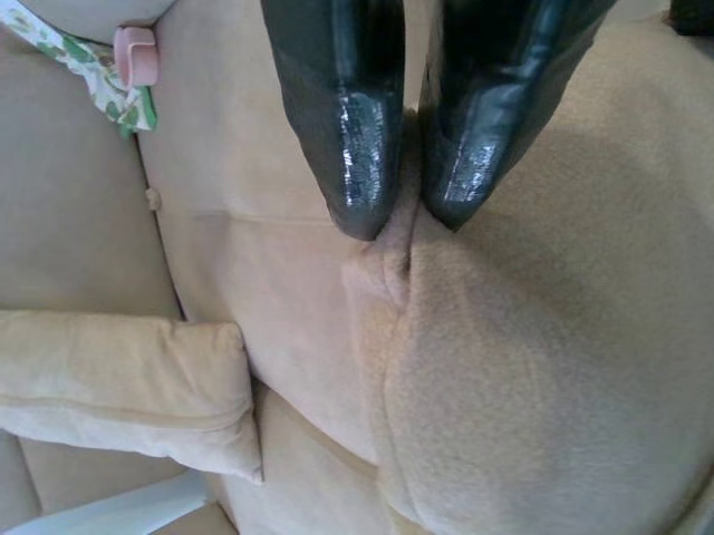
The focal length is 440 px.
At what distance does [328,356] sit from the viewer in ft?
1.668

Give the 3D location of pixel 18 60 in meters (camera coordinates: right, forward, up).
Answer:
(-0.580, 0.767, 0.368)

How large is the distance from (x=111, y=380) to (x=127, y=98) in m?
0.459

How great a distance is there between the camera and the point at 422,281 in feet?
0.285

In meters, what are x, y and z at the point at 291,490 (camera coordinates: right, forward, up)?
(-0.105, 0.706, -0.338)

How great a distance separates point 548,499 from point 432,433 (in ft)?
0.098

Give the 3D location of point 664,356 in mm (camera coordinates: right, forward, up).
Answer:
(71, 105, -19)

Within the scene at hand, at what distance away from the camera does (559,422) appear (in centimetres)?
9.6

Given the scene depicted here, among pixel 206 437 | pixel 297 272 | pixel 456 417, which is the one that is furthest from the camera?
pixel 206 437

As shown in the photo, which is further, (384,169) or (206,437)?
(206,437)

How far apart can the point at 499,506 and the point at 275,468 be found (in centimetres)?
70.5

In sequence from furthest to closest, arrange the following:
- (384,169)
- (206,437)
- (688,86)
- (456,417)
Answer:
(206,437)
(688,86)
(456,417)
(384,169)

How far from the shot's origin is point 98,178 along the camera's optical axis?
0.850m

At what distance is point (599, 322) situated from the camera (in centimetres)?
9.9

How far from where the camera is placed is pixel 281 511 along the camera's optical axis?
76.5 cm

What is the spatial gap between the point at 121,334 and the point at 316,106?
772mm

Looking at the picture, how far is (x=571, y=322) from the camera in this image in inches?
3.83

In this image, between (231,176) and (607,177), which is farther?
(231,176)

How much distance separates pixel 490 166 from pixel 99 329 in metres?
0.817

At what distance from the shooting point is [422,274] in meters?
0.087

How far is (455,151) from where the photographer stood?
0.066 metres

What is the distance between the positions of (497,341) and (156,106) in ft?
2.429

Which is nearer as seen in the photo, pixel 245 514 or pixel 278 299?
pixel 278 299
